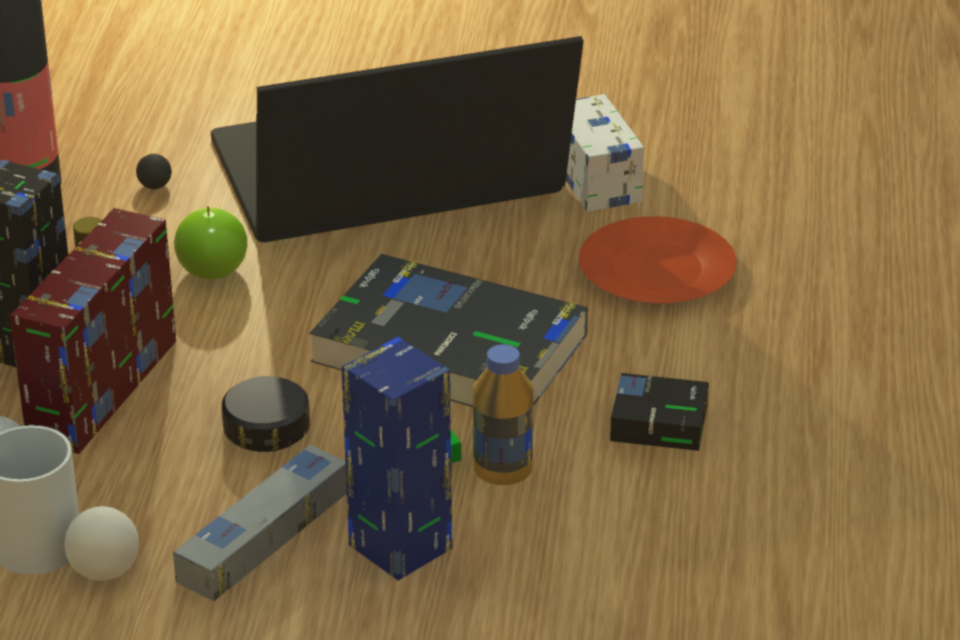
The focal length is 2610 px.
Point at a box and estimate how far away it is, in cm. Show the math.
Location: (260, 523)
Edge pixels: (241, 498), (280, 547)
Size in the image = √((280 - 241)² + (547 - 498)²) = 63 px
Real size ≈ 5.8 cm
Depth = focal length · real size / size in the image = 2610 · 5.8 / 63 = 240.3 cm
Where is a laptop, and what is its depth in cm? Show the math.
Location: (404, 140)
Edge pixels: (225, 170), (574, 112)
Size in the image = √((574 - 225)² + (170 - 112)²) = 354 px
Real size ≈ 40.7 cm
Depth = focal length · real size / size in the image = 2610 · 40.7 / 354 = 300.1 cm
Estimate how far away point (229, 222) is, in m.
2.74
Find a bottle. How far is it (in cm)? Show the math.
Location: (503, 419)
Edge pixels: (473, 415), (532, 415)
Size in the image = 532 - 473 = 59 px
Real size ≈ 5.5 cm
Depth = focal length · real size / size in the image = 2610 · 5.5 / 59 = 243.3 cm
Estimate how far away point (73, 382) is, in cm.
247.6
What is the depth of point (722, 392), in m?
2.60
